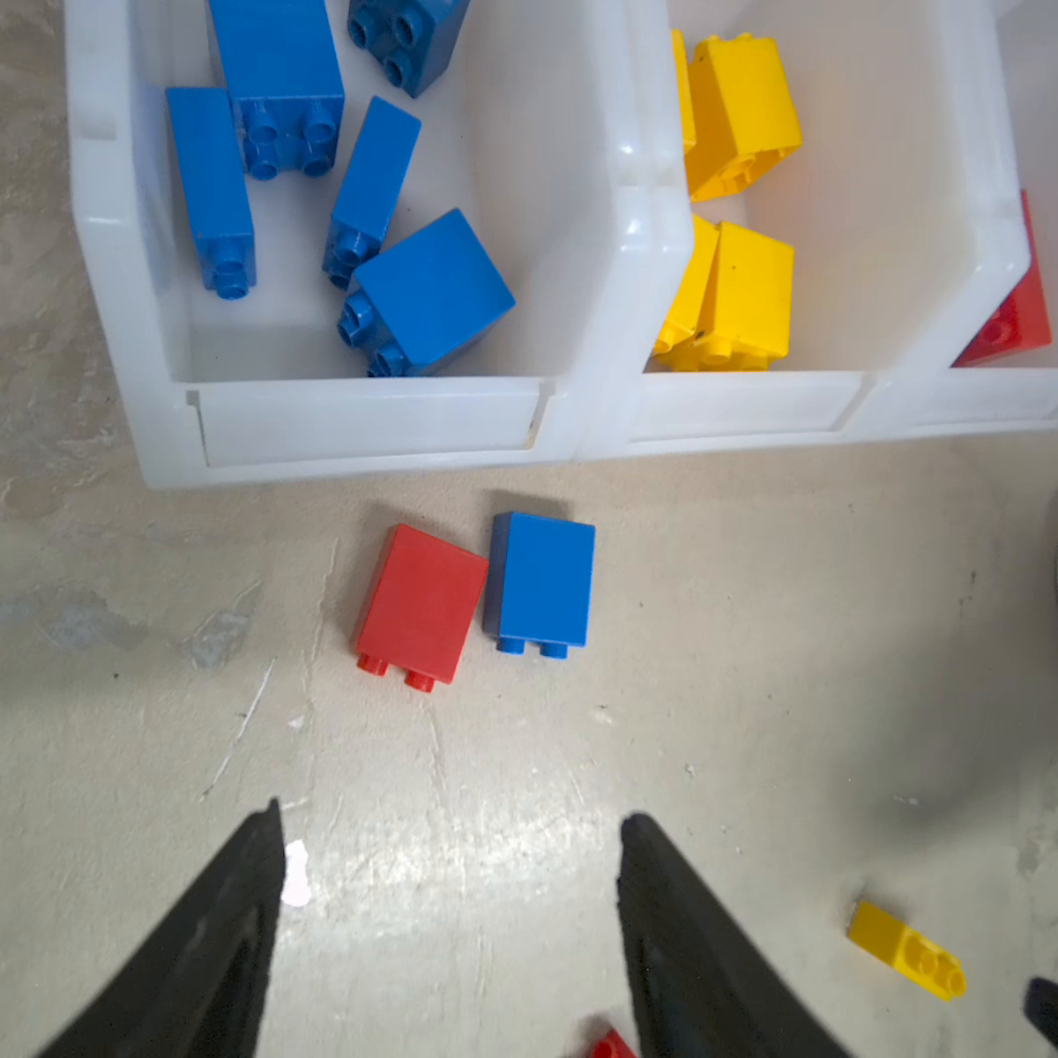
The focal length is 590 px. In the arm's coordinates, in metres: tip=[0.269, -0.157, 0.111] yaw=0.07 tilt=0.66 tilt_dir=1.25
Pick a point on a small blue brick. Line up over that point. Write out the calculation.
Small blue brick: at (539, 585)
Where the gripper would land: (359, 729)
Gap right in the picture ≈ 0.054 m
Gap up in the picture ≈ 0.042 m
Picture right, in the arm's axes = (cos(yaw), sin(yaw)) = (cos(0.07), sin(0.07)) = (0.998, 0.070)
Picture up, in the arm's axes = (-sin(yaw), cos(yaw)) = (-0.070, 0.998)
Move = gap right × picture right + gap up × picture up = 0.054 × (0.998, 0.070) + 0.042 × (-0.070, 0.998) = (0.051, 0.046) m
New position = tip + move = (0.269, -0.157) + (0.051, 0.046) = (0.320, -0.111) m
Distance to move = √(0.051² + 0.046²) = 0.069 m
Lined up before the move (within 0.02 m)? 0.069 ≥ 0.02, so no
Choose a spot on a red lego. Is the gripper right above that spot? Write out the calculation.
Red lego: at (427, 589)
Where the gripper would land: (359, 729)
Gap right in the picture ≈ 0.017 m
Gap up in the picture ≈ 0.041 m
Picture right, in the arm's axes = (cos(yaw), sin(yaw)) = (cos(0.07), sin(0.07)) = (0.998, 0.070)
Picture up, in the arm's axes = (-sin(yaw), cos(yaw)) = (-0.070, 0.998)
Move = gap right × picture right + gap up × picture up = 0.017 × (0.998, 0.070) + 0.041 × (-0.070, 0.998) = (0.014, 0.042) m
New position = tip + move = (0.269, -0.157) + (0.014, 0.042) = (0.283, -0.115) m
Distance to move = √(0.014² + 0.042²) = 0.044 m
Lined up (within 0.02 m)? 0.044 ≥ 0.02, so no
